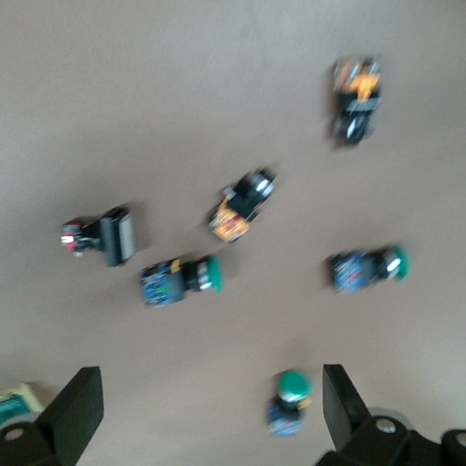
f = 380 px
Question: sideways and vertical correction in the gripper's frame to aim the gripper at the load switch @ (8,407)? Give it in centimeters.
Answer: 23.3 cm to the left and 15.1 cm down

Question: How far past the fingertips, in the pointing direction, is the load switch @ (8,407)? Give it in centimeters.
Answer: ~22.0 cm

